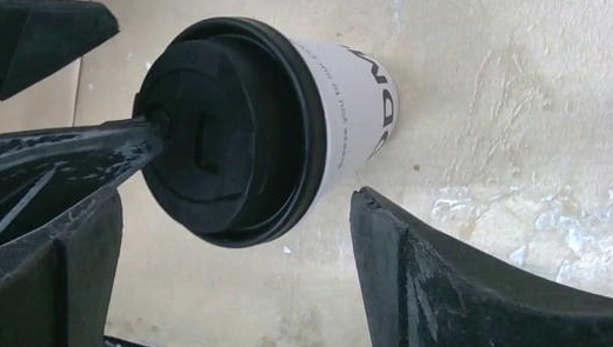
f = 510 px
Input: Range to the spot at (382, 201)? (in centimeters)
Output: 13.3 cm.
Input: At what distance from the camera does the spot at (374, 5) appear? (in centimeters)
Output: 27.1 cm.
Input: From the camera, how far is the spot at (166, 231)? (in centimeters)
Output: 38.9 cm.
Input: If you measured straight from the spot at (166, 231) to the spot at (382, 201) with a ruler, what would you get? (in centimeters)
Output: 28.8 cm.
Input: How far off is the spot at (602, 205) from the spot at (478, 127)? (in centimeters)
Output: 6.2 cm.
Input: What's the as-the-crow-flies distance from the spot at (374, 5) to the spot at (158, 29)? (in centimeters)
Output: 16.1 cm.
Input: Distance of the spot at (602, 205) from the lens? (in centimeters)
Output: 24.3 cm.
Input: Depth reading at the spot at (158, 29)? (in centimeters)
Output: 34.8 cm.
